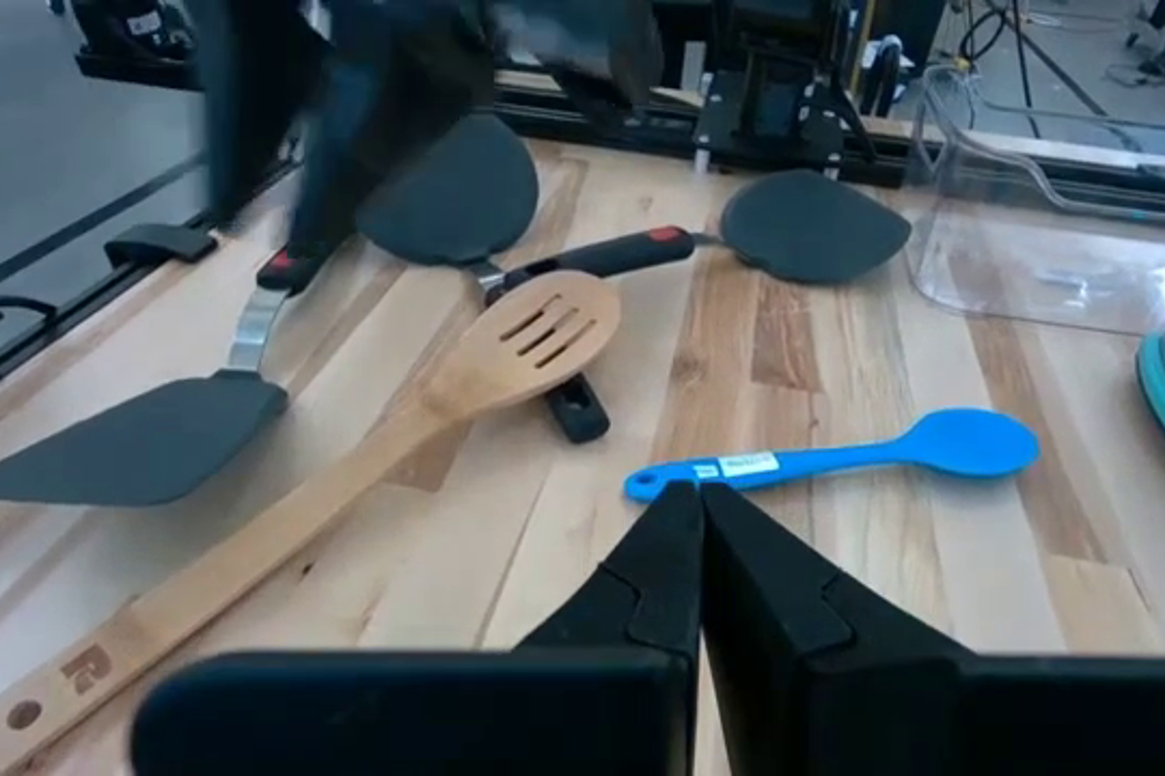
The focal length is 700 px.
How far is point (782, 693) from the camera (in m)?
0.06
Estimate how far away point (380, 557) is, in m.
0.28
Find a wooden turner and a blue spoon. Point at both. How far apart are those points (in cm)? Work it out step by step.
Wooden turner: pixel (542, 333), depth ≈ 35.4 cm
Blue spoon: pixel (969, 442), depth ≈ 33.6 cm
Gap in the image plane ≈ 21.4 cm
Depth gap = 35.4 - 33.6 = 1.8 cm
Distance = √(gap in the image plane² + depth gap²) = √(21.4² + 1.8²) = 21.5 cm
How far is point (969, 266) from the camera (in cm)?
48.5
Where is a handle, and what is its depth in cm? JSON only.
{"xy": [83, 677], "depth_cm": 22.7}
